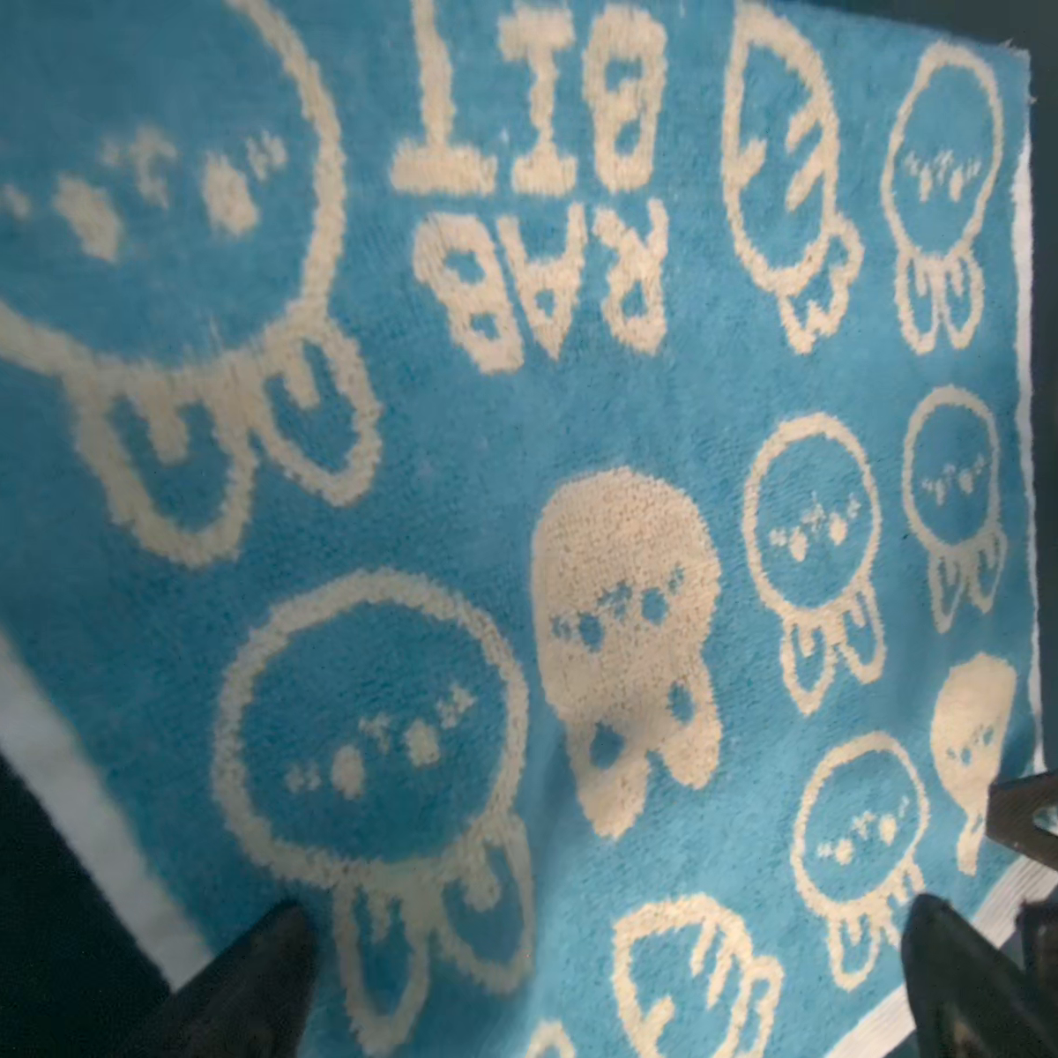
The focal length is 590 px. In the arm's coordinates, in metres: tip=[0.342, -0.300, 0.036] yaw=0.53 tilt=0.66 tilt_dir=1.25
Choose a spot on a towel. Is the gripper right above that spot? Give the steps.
Towel: at (594, 439)
Spot straight below the gripper: (539, 825)
Gap right in the image: about 0.012 m
Gap up in the image: about 0.070 m
Image right, in the arm's axes = (cos(yaw), sin(yaw)) = (cos(0.53), sin(0.53)) = (0.863, 0.506)
Image up, in the arm's axes = (-sin(yaw), cos(yaw)) = (-0.506, 0.863)
Move = gap right * image right + gap up * image up = 0.012 * (0.863, 0.506) + 0.070 * (-0.506, 0.863) = (-0.025, 0.066) m
Goal = tip + move = (0.342, -0.300) + (-0.025, 0.066) = (0.317, -0.234) m
Distance to move = sqrt((-0.025)^2 + 0.066^2) = 0.071 m
Lined up (within 0.02 m)? 0.071 >= 0.02, so no
